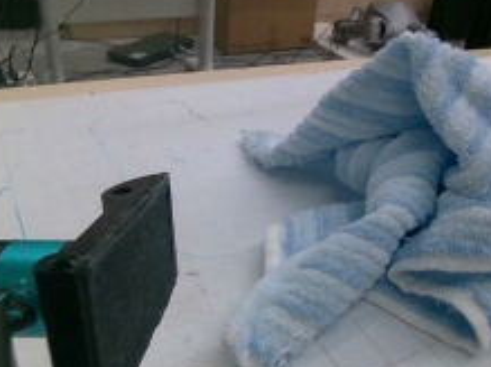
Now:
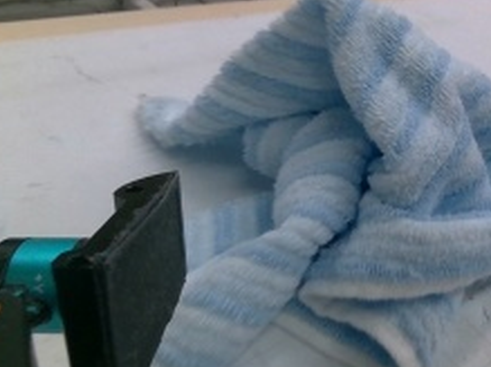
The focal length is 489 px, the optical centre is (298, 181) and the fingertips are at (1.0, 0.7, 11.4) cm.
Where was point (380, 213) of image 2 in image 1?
[456, 203]
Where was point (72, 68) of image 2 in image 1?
[186, 110]
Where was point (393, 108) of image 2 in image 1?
[465, 122]
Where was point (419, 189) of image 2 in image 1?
[488, 183]
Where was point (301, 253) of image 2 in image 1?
[393, 233]
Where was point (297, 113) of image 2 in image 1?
[381, 135]
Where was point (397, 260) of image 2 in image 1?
[471, 239]
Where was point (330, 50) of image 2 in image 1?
[413, 80]
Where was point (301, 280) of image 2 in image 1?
[390, 260]
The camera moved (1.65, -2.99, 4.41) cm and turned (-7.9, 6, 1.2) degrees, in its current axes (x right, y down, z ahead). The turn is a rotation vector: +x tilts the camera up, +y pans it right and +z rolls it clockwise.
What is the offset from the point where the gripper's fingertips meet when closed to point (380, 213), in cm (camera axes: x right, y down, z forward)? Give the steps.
Match in image 1: (456, 203)
Lens distortion: small
Without the rotation = (456, 203) rotated by (7.9, -6, -1.2) degrees = (401, 133)
Parallax in y = 133 - 213 = -80 px
Pixels from centre = 133 - 181 = -48 px
Depth = (focal length · move down - pixels from centre · move ahead) / parallax = (489 · (-2.99) - (-48) · 4.41) / (-80) = (-1462.11 - (-211.68)) / (-80) = -1250.43 / (-80) = 15.6 cm
Right of the camera = (x - centre x) · depth / focal length = (380 - 298) · 15.6 / 489 = 2.6 cm
Down from the camera = (y - centre y) · depth / focal length = (213 - 181) · 15.6 / 489 = 1.0 cm
From the fingertips = (right, down, depth) - fingertips = (2.6, 1.0, 15.6) - (1.0, 0.7, 11.4) = (1.6, 0.3, 4.2) cm
Between the fingers? no
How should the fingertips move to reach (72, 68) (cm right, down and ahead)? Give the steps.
Match in image 1: (186, 110)
Lens distortion: small
Without the rotation = (186, 110) rotated by (7.9, -6, -1.2) degrees = (124, 39)
Parallax in x = 124 - 72 = 52 px
Pixels from centre = 124 - 298 = -174 px
Depth = (focal length · move right - pixels from centre · move ahead) / parallax = (489 · 1.65 - (-174) · 4.41) / 52 = (806.85 - (-767.34)) / 52 = 1574.19 / 52 = 30.3 cm
Right of the camera ≈ -14.1 cm
Down from the camera ≈ -7.1 cm
From the fingertips = (right, down, depth) - fingertips = (-14.1, -7.1, 30.3) - (1.0, 0.7, 11.4) = (-15.1, -7.8, 18.9) cm
Between the fingers? no
